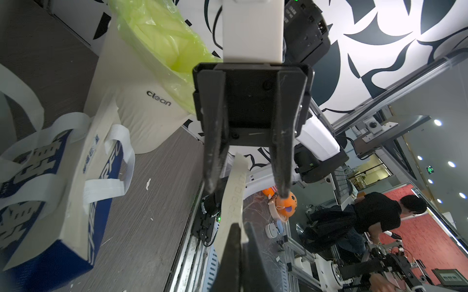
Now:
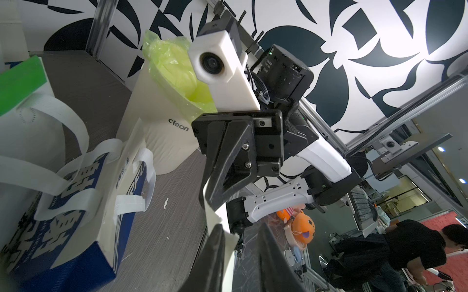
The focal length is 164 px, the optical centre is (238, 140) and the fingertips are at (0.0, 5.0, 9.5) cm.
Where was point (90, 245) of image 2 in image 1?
[52, 244]
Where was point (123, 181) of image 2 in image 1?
[93, 164]
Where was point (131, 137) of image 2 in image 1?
[100, 111]
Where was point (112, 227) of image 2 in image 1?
[82, 218]
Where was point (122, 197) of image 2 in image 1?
[94, 182]
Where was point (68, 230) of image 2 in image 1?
[25, 222]
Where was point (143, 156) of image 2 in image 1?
[117, 134]
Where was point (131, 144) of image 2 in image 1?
[101, 120]
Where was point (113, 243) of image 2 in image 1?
[86, 234]
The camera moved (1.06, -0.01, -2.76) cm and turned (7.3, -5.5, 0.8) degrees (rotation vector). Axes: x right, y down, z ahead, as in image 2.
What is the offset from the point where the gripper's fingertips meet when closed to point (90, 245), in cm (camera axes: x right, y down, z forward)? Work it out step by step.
In image 1: (52, 244)
Lens distortion: small
Without the rotation = (52, 244) rotated by (-7.3, 5.5, -0.8) degrees = (72, 266)
Shift in y = 266 − 245 = 21 px
Pixels from centre = 266 − 140 = 126 px
Depth = (focal length × move down − pixels from centre × move ahead) / shift = (164 × (-0.01) − 126 × (-2.76)) / 21 = (-1.64 − (-347.76)) / 21 = 346.12 / 21 = 16.5 cm
Right of the camera ≈ -14.9 cm
Down from the camera ≈ 10.0 cm
From the fingertips = (right, down, depth) − fingertips = (-14.9, 10.0, 16.5) − (0.0, 5.0, 9.5) = (-14.9, 5.0, 7.0) cm
If I closed now, would that point be between the fingertips? no
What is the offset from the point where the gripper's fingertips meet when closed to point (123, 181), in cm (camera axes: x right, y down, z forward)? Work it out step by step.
In image 1: (93, 164)
Lens distortion: small
Without the rotation = (93, 164) rotated by (-7.3, 5.5, -0.8) degrees = (116, 185)
Shift in x = 116 − 123 = -7 px, too small to triangulate
Depth ≈ 24.4 cm
Right of the camera ≈ -17.2 cm
Down from the camera ≈ 5.8 cm
From the fingertips = (right, down, depth) − fingertips = (-17.2, 5.8, 24.4) − (0.0, 5.0, 9.5) = (-17.2, 0.8, 14.9) cm
If I closed now, would that point be between the fingertips? no
